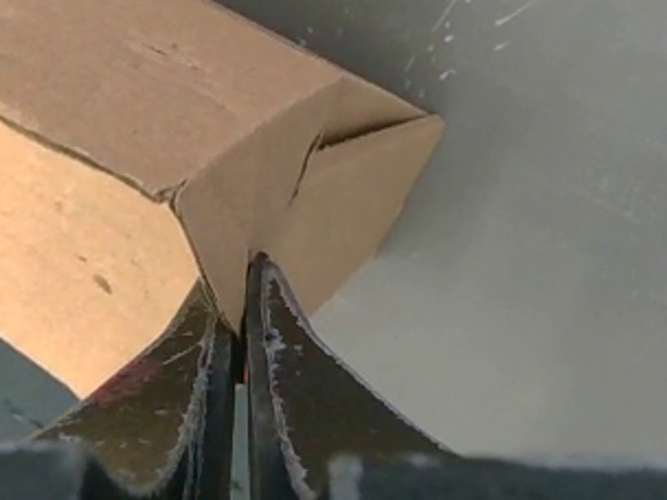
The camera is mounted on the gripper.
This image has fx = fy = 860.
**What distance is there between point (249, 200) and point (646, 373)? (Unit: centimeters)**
Roughly 22.7 cm in a straight line.

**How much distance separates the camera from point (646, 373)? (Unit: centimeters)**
Depth: 32.4 cm.

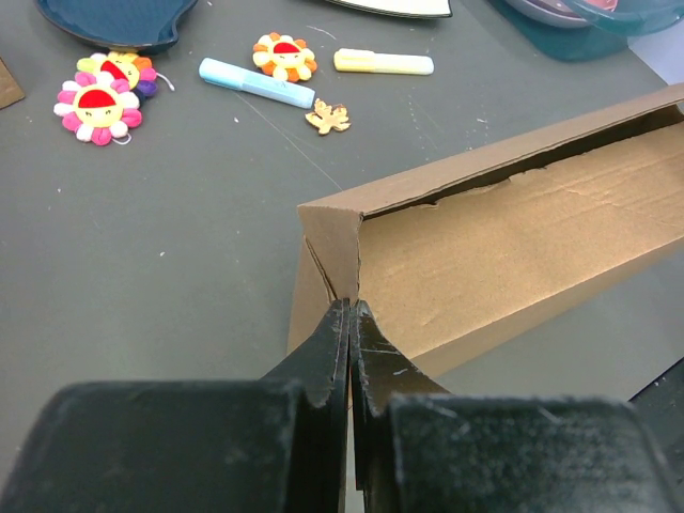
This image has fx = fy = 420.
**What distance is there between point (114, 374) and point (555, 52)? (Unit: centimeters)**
Roughly 63.3 cm in a straight line.

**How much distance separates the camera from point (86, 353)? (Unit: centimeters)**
Depth: 29.6 cm.

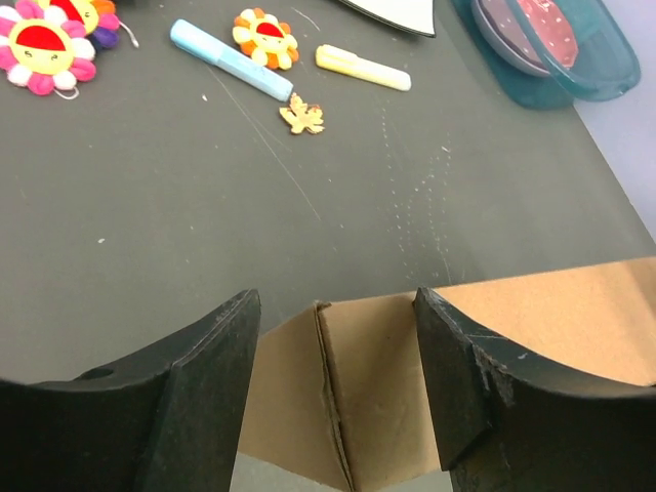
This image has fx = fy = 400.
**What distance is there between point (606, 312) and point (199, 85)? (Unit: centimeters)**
Roughly 35.6 cm in a straight line.

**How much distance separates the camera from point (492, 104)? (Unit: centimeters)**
Depth: 54.9 cm.

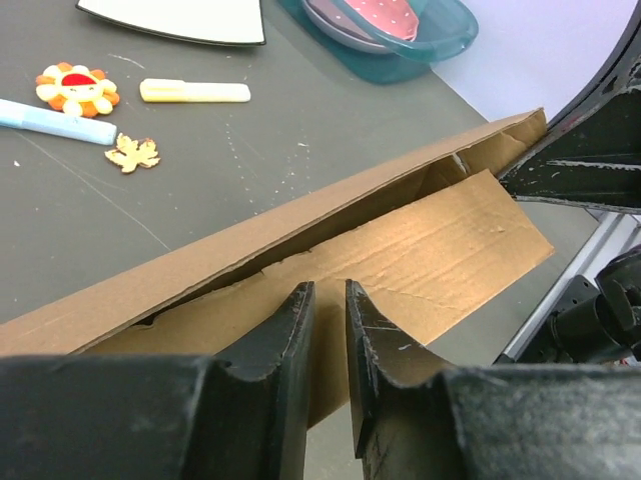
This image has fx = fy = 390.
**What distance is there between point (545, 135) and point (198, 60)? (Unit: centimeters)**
Roughly 41.7 cm in a straight line.

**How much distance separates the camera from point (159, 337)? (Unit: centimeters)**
Depth: 13.5 cm.

